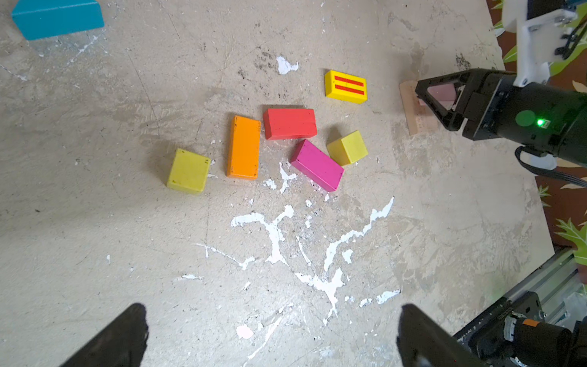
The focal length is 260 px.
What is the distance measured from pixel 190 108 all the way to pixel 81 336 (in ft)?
0.65

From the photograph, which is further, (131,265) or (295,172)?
(295,172)

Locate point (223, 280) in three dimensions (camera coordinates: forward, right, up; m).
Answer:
(0.243, -0.068, -0.086)

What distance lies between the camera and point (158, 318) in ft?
0.70

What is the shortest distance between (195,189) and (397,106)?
0.32 m

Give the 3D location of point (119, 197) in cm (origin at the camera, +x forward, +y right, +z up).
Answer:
(20.8, -14.9, -1.1)

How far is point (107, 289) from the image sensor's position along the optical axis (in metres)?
0.20

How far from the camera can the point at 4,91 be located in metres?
0.18

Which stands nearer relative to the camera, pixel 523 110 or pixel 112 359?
pixel 112 359

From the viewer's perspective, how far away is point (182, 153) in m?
0.21

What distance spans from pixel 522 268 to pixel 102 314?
2.104 feet

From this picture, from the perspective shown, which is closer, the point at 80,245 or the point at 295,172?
the point at 80,245

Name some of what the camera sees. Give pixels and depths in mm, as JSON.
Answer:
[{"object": "orange brick", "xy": [244, 146], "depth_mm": 254}, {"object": "yellow cube", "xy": [189, 171], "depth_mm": 210}, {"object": "striped brick", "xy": [346, 87], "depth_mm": 330}, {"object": "bench", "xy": [66, 266], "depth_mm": 186}, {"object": "teal wedge", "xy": [57, 12], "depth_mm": 179}, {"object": "magenta brick", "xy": [317, 165], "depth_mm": 293}]

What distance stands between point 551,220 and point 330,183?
62.1cm

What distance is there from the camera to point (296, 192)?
0.962 feet

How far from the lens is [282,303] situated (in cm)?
27.0

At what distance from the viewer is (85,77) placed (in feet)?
0.67

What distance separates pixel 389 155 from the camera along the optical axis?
373 mm
